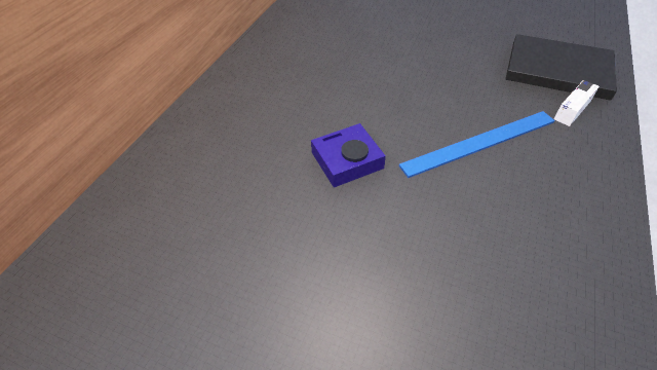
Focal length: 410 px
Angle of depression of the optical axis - 50 deg
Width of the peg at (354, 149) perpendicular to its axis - 4.1 cm
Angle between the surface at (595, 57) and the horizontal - 0 deg
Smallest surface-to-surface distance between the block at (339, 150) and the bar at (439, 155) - 2.3 cm
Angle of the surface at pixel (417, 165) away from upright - 89 deg
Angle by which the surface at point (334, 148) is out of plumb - 90 deg
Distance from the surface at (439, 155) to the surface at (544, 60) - 32.5 cm
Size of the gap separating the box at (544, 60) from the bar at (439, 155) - 7.6 cm
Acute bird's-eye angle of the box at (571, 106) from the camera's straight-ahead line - 46 deg
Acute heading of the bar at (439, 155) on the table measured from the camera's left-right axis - 24 deg
